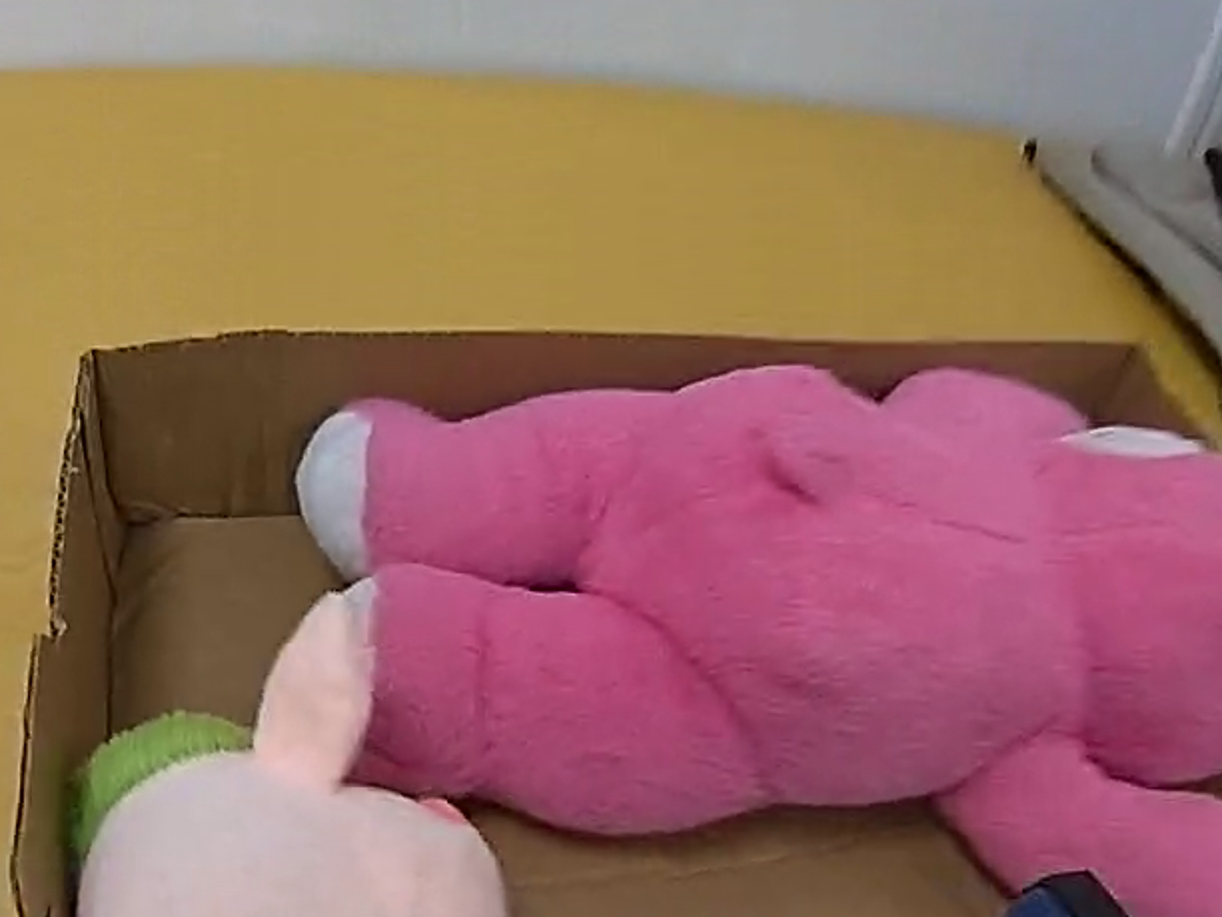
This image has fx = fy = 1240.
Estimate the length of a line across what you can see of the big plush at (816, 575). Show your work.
Actual size ≈ 13.7 cm
Opposite edges: (767, 812), (856, 388)
Size in the image = √((856 - 767)² + (812 - 388)²) = 433 px
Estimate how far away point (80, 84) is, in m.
0.740
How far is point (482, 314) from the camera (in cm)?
60.4
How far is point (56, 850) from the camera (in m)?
0.276
